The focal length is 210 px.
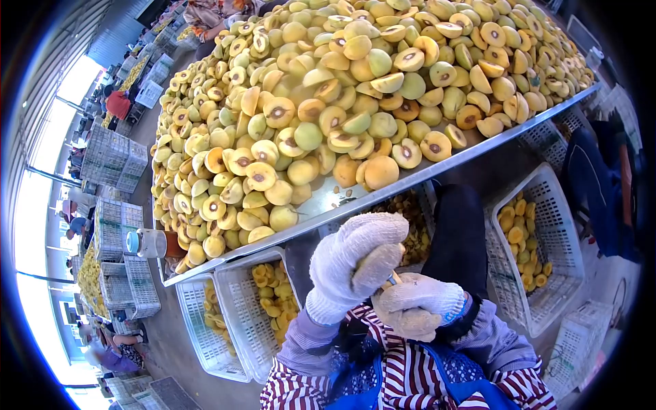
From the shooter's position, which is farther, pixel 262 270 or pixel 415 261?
pixel 262 270

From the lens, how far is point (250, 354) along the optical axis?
64.6cm

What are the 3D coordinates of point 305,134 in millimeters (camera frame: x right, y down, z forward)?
(-47, -142, 426)

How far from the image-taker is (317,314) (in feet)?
0.75

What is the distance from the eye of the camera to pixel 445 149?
391 mm

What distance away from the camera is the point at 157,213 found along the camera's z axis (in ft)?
2.09

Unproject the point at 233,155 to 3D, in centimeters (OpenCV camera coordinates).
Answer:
(-22.6, -11.1, 46.5)

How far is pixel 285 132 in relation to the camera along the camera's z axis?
44.1 cm

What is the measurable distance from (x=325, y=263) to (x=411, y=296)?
9.7cm

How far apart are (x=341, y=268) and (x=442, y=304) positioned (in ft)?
0.44

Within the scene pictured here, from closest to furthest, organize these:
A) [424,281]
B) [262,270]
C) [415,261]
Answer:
[424,281] < [415,261] < [262,270]

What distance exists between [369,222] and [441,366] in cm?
24.2

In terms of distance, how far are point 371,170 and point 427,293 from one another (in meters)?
0.29

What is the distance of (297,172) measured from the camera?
46.3 centimetres

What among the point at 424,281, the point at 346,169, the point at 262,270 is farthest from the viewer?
the point at 262,270

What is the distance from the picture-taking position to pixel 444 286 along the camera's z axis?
0.21 meters

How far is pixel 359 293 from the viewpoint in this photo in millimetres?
188

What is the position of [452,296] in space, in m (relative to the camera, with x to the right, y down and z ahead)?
(0.152, 0.115, 0.205)

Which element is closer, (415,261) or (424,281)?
(424,281)

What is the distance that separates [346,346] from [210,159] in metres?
0.50

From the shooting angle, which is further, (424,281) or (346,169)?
(346,169)

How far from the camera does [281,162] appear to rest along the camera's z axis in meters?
0.48

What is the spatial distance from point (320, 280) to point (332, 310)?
47mm
